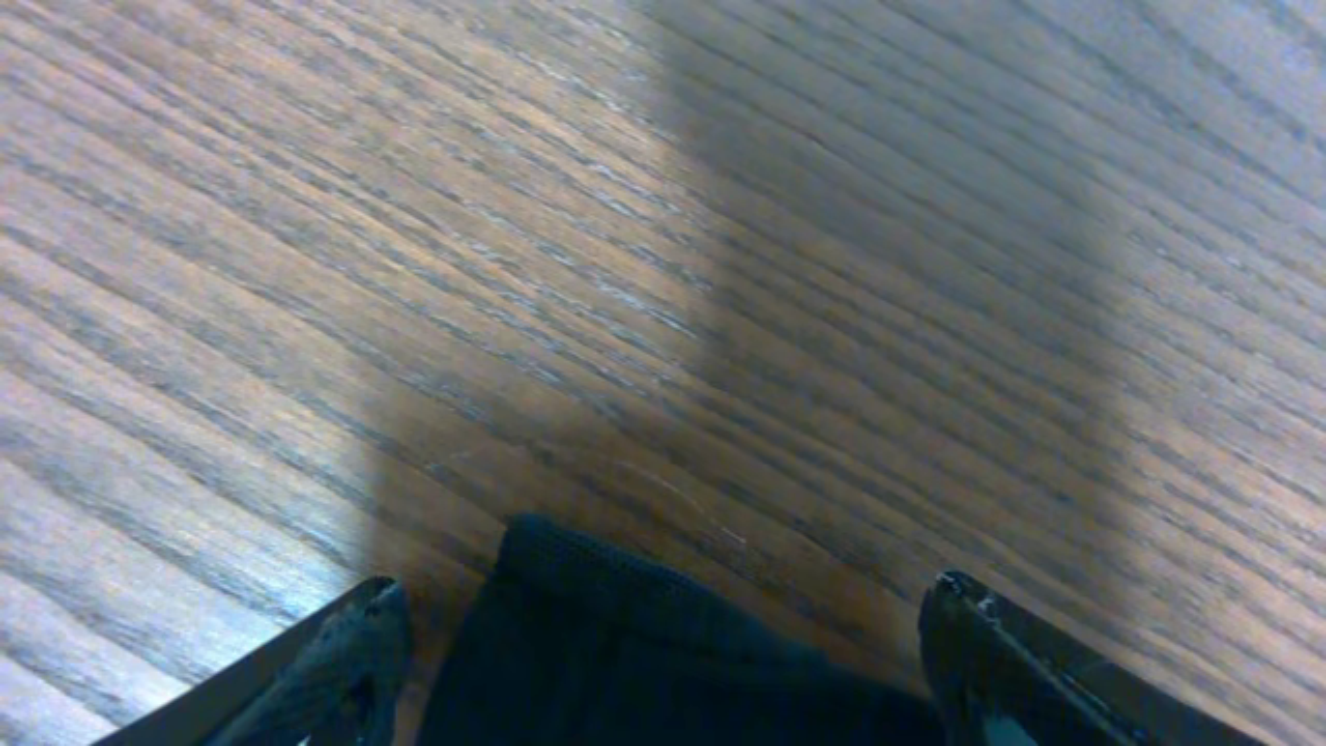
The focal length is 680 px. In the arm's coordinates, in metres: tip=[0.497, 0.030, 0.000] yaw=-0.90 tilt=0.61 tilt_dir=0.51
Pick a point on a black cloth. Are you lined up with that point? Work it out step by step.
Black cloth: pixel (606, 655)
Going straight down, the gripper lands at: (656, 602)
Gap right in the image ~ -0.008 m
Gap up in the image ~ -0.008 m
Image right, in the arm's axes = (cos(yaw), sin(yaw)) = (cos(-0.90), sin(-0.90)) = (0.622, -0.783)
Image up, in the arm's axes = (-sin(yaw), cos(yaw)) = (0.783, 0.622)
Move = gap right * image right + gap up * image up = -0.008 * (0.622, -0.783) + (-0.008) * (0.783, 0.622) = (-0.011, 0.001) m
New position = tip + move = (0.497, 0.030) + (-0.011, 0.001) = (0.486, 0.031) m
Length of the move = sqrt((-0.011)**2 + 0.001**2) = 0.011 m
Lined up (within 0.02 m)? 0.011 < 0.02, so yes
